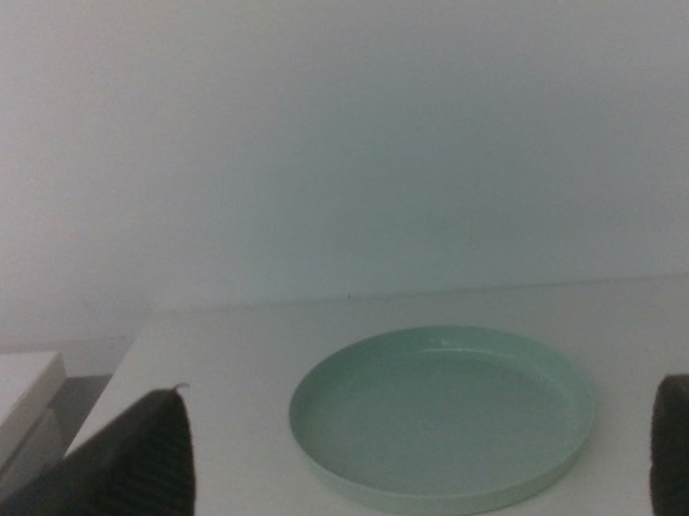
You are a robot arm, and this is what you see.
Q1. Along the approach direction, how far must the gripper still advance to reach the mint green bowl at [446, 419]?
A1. Approximately 29.4 centimeters

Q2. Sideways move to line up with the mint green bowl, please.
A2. Right by 2.5 centimeters

